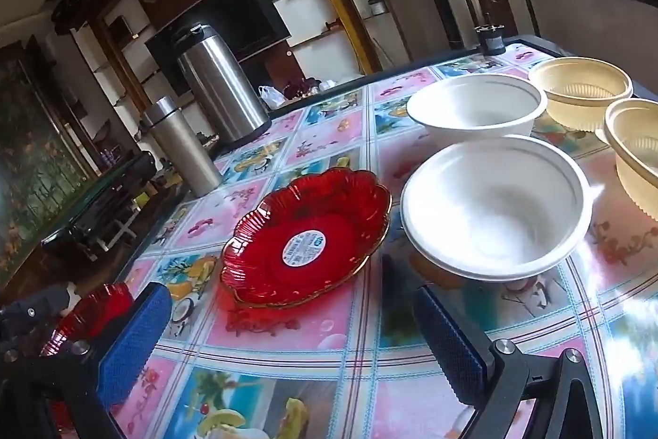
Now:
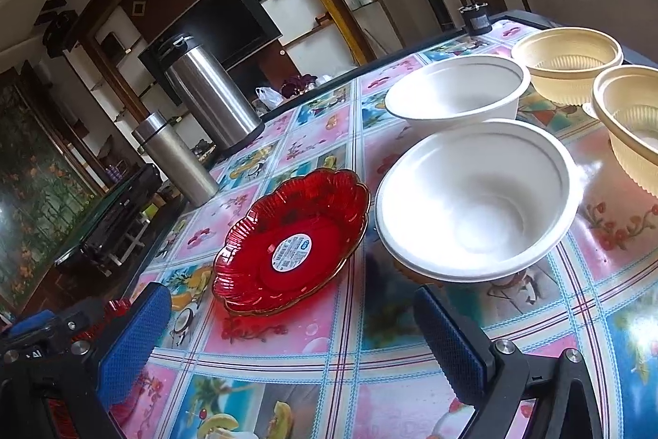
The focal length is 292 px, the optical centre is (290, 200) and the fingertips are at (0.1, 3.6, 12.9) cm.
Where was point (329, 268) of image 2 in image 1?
[346, 266]
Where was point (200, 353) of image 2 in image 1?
[202, 345]
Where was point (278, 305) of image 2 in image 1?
[291, 299]
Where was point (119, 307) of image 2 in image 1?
[112, 293]
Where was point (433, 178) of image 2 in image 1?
[455, 184]
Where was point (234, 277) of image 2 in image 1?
[245, 269]
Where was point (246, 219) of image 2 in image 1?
[257, 211]
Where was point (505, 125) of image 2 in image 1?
[525, 142]
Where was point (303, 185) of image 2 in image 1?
[318, 182]
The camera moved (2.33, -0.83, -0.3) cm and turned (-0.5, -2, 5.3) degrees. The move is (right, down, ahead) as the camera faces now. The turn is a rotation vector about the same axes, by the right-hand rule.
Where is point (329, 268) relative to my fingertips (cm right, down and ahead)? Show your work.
Match in image 1: (346, 266)
Lens distortion: small
Without the rotation = (346, 266) rotated by (0.5, 2, -5.3) degrees = (362, 258)
Parallax in x = 362 - 329 = 33 px
Pixels from centre = 362 - 290 = 72 px
Depth = (focal length * move right - pixels from centre * move ahead) / parallax = (292 * 2.33 - 72 * (-0.3)) / 33 = (680.36 - (-21.6)) / 33 = 701.96 / 33 = 21.3 cm
Right of the camera: about 3.0 cm
Down from the camera: about 5.2 cm
From the fingertips = (right, down, depth) - fingertips = (3.0, 5.2, 21.3) - (0.1, 3.6, 12.9) = (2.9, 1.6, 8.4) cm
Between the fingers? no
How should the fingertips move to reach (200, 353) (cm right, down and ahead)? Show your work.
Match in image 1: (202, 345)
Lens distortion: too large to triangulate
Depth by eye: about 21.3 cm
Right of the camera: about -7.6 cm
Down from the camera: about 13.0 cm
From the fingertips = (right, down, depth) - fingertips = (-7.6, 13.0, 21.3) - (0.1, 3.6, 12.9) = (-7.7, 9.4, 8.4) cm
Between the fingers? no
